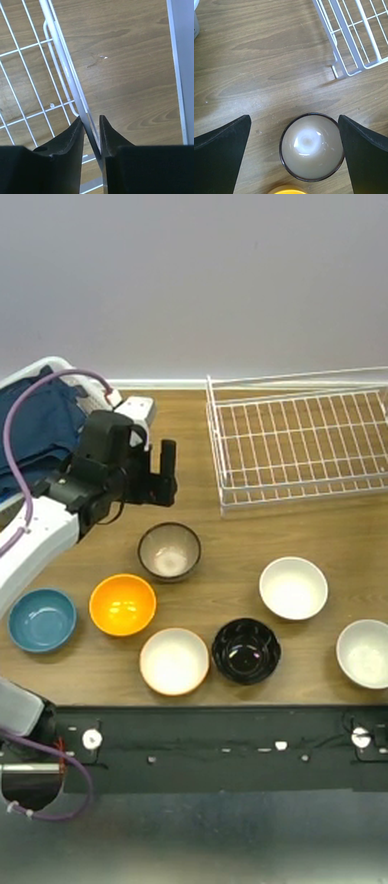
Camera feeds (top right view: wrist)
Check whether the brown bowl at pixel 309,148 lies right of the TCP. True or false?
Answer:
True
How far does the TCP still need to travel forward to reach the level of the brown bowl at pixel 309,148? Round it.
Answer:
5 cm
